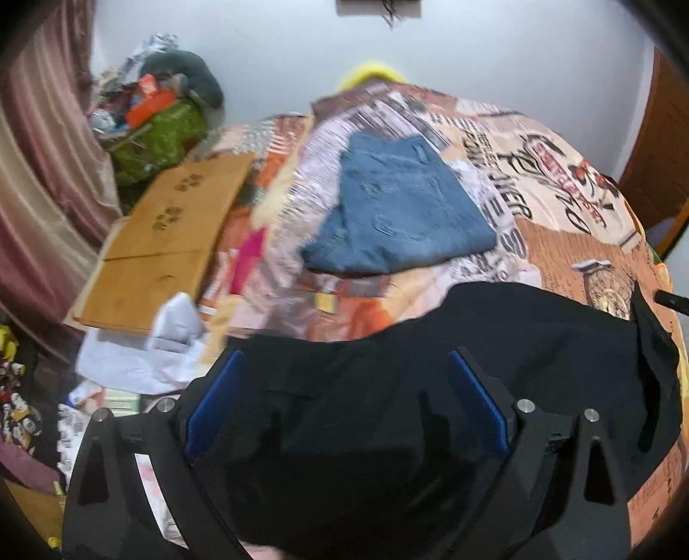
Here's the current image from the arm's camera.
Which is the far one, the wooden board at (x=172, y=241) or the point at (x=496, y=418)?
The wooden board at (x=172, y=241).
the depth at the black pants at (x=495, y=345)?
Roughly 18.0 centimeters.
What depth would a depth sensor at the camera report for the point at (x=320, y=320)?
Roughly 28.0 centimeters.
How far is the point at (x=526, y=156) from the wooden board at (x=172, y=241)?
Roughly 76.4 centimeters.
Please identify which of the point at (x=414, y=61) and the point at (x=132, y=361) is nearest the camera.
The point at (x=132, y=361).
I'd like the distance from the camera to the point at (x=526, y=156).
Roughly 44.5 centimeters.
